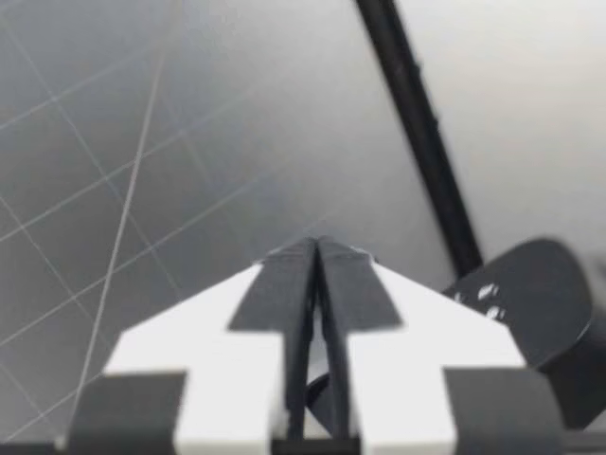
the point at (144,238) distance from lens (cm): 35
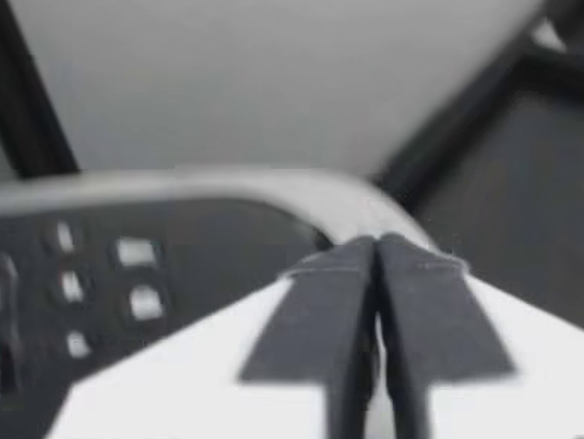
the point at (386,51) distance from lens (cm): 59
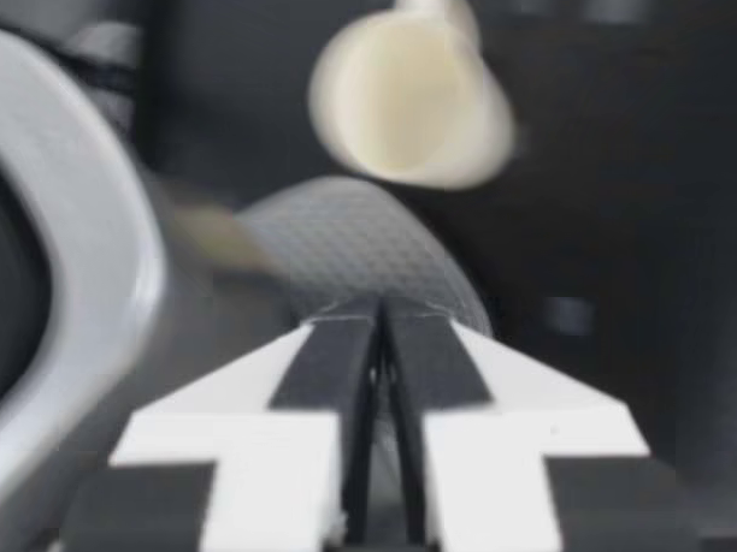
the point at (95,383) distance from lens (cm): 16
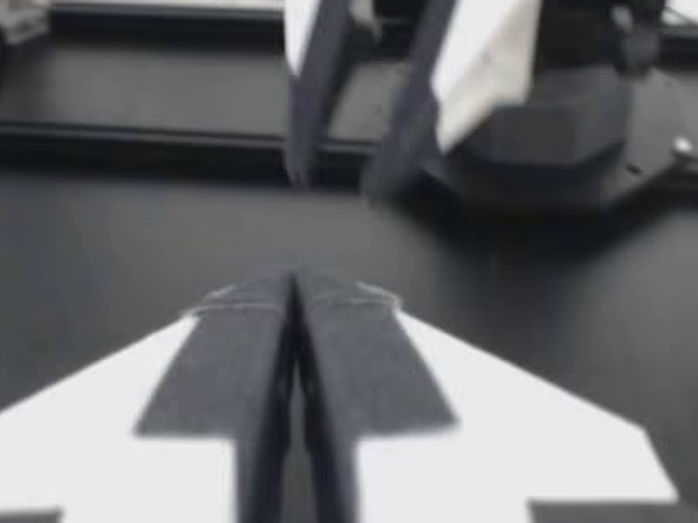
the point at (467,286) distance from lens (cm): 62
